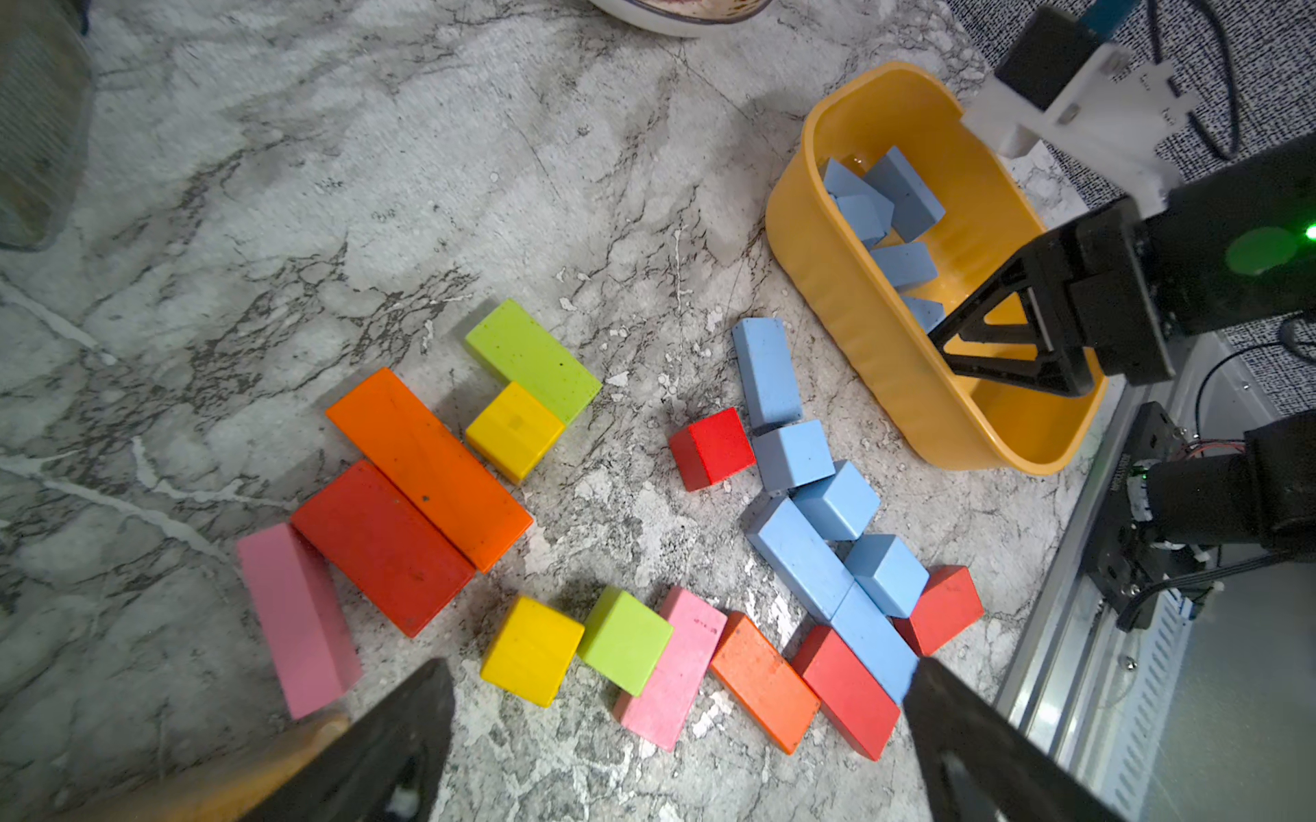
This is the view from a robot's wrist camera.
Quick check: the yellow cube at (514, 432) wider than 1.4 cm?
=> Yes.
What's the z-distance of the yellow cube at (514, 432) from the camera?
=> 18.9 cm.
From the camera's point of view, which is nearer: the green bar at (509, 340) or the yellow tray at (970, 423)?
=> The green bar.
